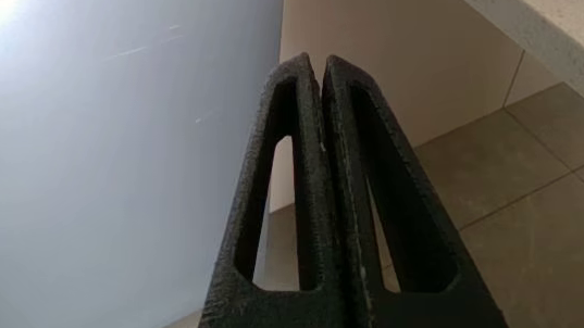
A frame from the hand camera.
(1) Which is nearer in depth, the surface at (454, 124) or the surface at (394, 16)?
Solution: surface at (394, 16)
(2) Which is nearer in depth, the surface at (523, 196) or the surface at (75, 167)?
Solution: surface at (75, 167)
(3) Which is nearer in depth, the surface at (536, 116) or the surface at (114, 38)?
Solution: surface at (114, 38)
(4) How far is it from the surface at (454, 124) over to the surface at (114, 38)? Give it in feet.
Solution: 2.9
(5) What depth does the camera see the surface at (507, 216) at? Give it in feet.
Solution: 4.9
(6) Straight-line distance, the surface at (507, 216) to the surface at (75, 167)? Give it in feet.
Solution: 3.1
